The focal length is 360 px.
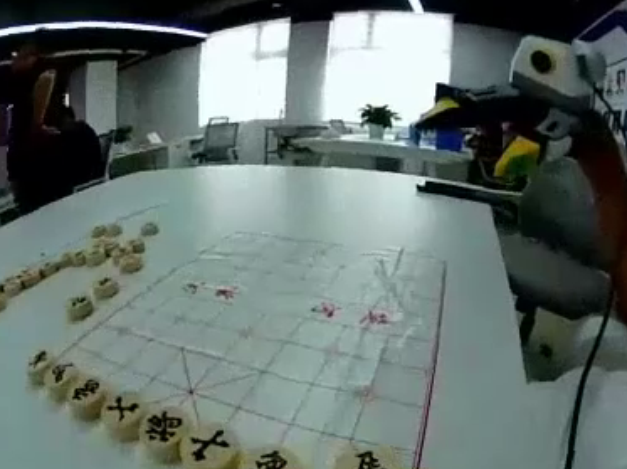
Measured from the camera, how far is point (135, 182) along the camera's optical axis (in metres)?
0.966

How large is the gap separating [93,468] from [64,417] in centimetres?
4.7

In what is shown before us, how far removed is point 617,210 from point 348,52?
5.056 metres

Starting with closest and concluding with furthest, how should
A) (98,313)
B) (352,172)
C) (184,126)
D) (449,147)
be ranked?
(98,313)
(352,172)
(449,147)
(184,126)

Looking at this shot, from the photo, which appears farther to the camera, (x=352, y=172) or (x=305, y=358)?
(x=352, y=172)

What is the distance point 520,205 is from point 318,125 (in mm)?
4134

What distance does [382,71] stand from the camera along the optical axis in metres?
4.537

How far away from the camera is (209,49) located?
5330 millimetres

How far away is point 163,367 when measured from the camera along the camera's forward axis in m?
0.193

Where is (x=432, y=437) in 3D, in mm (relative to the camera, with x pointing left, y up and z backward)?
(-55, -93, -139)

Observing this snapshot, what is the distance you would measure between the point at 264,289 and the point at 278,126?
16.817ft

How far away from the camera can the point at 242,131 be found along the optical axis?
521.3 centimetres

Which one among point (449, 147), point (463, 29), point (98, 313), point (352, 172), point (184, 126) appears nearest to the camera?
point (98, 313)

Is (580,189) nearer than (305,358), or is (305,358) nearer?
(305,358)

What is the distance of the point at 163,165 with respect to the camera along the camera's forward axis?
387.8 cm

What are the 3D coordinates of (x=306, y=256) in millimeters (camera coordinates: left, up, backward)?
(7, -22, -356)

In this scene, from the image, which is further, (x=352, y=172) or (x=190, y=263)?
(x=352, y=172)

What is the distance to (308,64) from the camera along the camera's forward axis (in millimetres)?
4871

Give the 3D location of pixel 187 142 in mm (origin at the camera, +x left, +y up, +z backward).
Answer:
(1599, 1238, -4253)

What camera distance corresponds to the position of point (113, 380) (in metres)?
0.181

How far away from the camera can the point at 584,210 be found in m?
1.002

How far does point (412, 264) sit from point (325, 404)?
0.203 metres

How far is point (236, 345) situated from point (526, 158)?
256 millimetres
